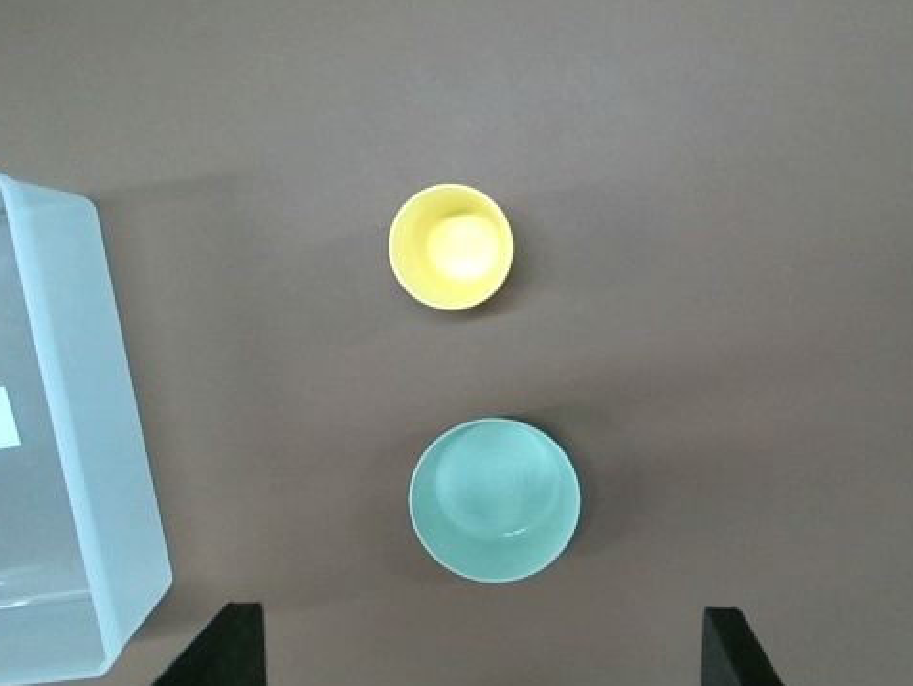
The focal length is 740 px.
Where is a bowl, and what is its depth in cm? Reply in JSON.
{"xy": [496, 483], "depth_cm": 56.3}
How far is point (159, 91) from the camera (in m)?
0.516
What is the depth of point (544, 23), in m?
0.511
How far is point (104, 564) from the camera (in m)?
0.478
